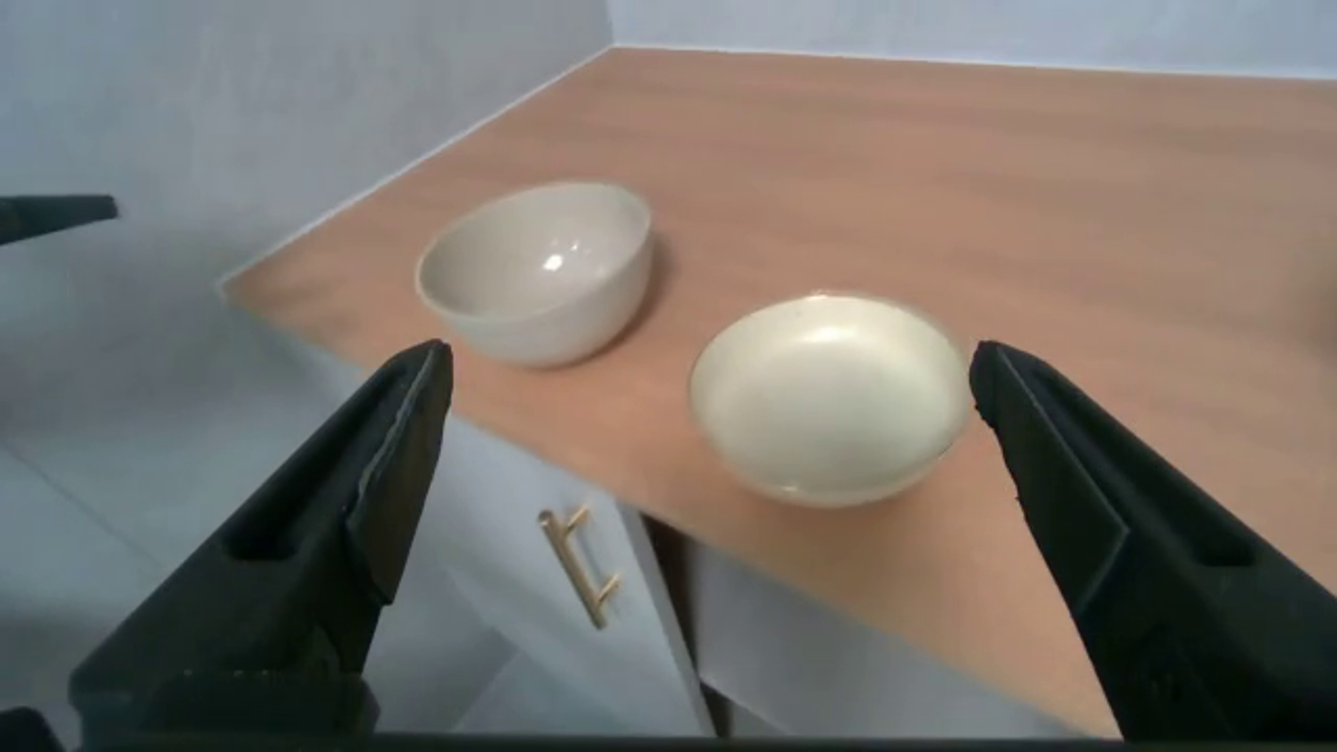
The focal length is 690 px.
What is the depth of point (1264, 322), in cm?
36.6
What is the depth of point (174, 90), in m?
0.553
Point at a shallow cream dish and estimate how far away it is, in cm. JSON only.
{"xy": [830, 393], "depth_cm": 37.0}
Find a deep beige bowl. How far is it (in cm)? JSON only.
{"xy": [535, 266], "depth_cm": 48.9}
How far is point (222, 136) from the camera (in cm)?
58.7
